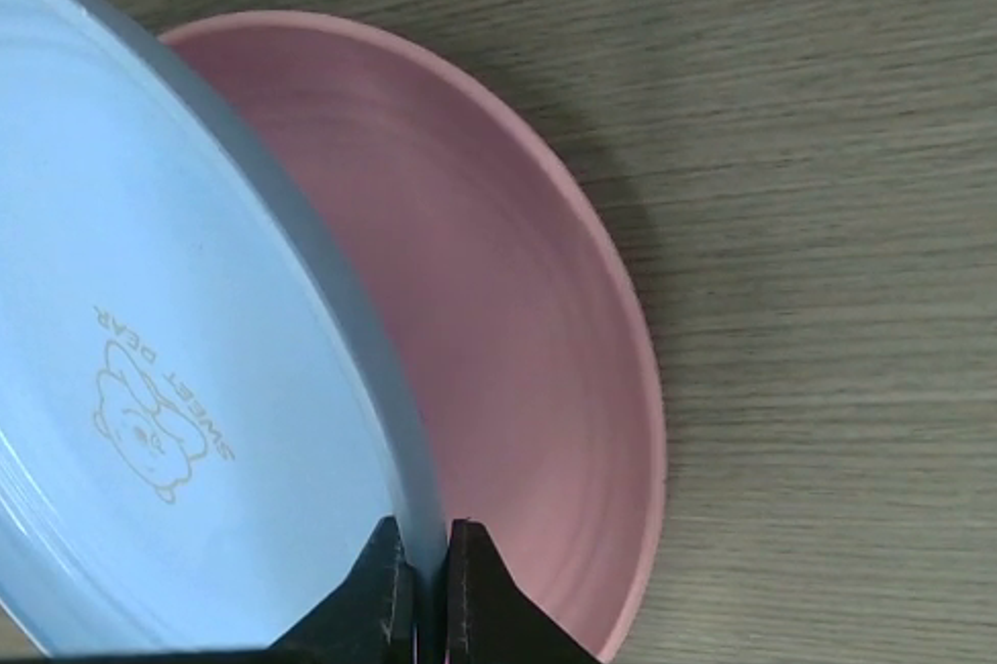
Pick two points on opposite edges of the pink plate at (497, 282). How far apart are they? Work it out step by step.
Actual size: about 14.7 cm
Opposite edges: (313, 15), (648, 574)
Apparent size = sqrt((648 - 313)^2 + (574 - 15)^2) = 652 px
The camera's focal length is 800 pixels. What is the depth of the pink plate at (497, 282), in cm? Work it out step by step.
Depth = focal length * actual size / apparent size = 800 * 14.7 / 652 = 18.0 cm
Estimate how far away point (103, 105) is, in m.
0.13
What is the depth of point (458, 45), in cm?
19.0
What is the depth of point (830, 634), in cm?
19.2
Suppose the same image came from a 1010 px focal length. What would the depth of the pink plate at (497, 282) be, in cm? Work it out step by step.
Depth = focal length * actual size / apparent size = 1010 * 14.7 / 652 = 22.8 cm
